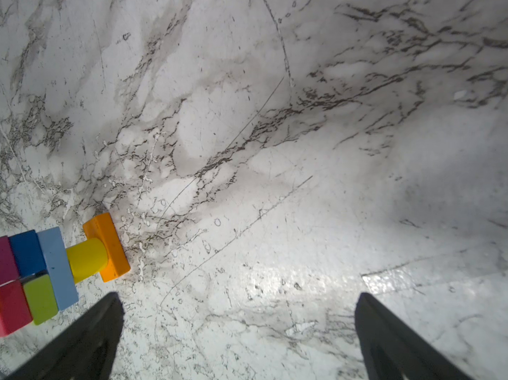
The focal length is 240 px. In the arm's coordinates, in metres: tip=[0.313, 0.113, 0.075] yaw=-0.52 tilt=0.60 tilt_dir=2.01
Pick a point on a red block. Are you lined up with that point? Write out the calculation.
Red block: at (15, 316)
Going straight down, the gripper lands at: (287, 244)
Gap right in the picture ≈ -0.164 m
Gap up in the picture ≈ -0.052 m
Picture right, in the arm's axes = (cos(yaw), sin(yaw)) = (cos(-0.52), sin(-0.52)) = (0.868, -0.497)
Picture up, in the arm's axes = (-sin(yaw), cos(yaw)) = (0.497, 0.868)
Move = gap right × picture right + gap up × picture up = -0.164 × (0.868, -0.497) + (-0.052) × (0.497, 0.868) = (-0.168, 0.036) m
Goal = tip + move = (0.313, 0.113) + (-0.168, 0.036) = (0.145, 0.149) m
Length of the move = √((-0.168)² + 0.036²) = 0.172 m
Lined up (within 0.02 m)? 0.172 ≥ 0.02, so no
